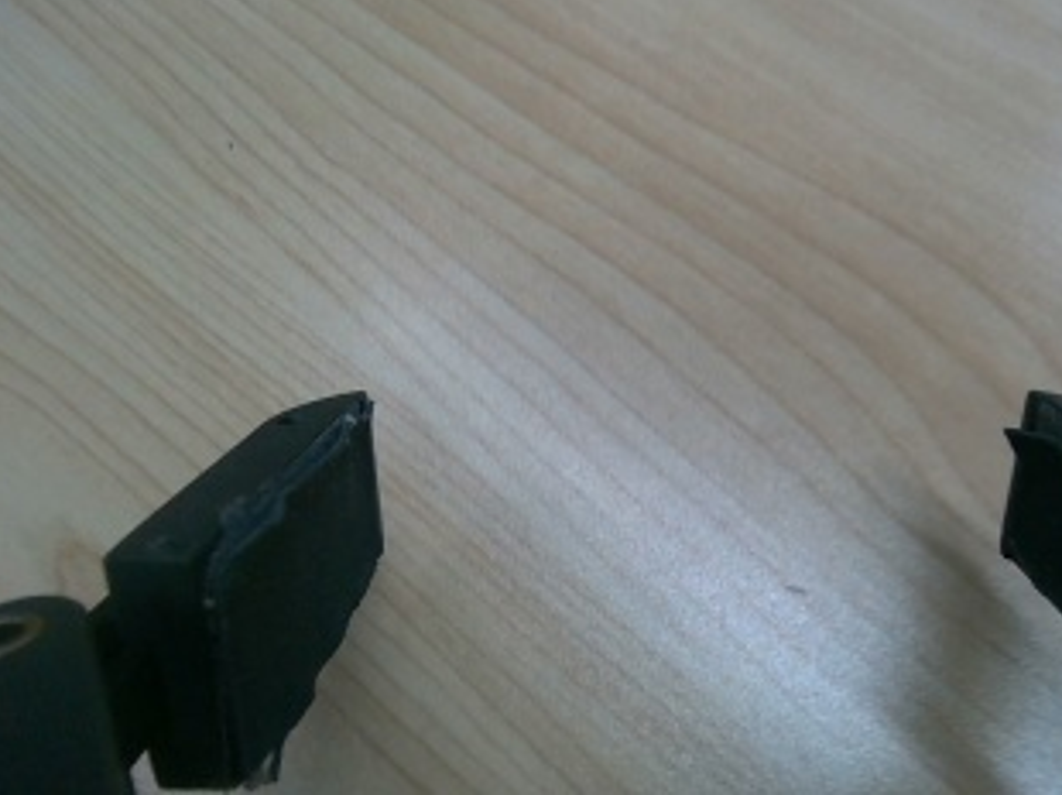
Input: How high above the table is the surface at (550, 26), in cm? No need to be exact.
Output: 0 cm
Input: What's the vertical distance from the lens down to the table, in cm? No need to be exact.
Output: 11 cm
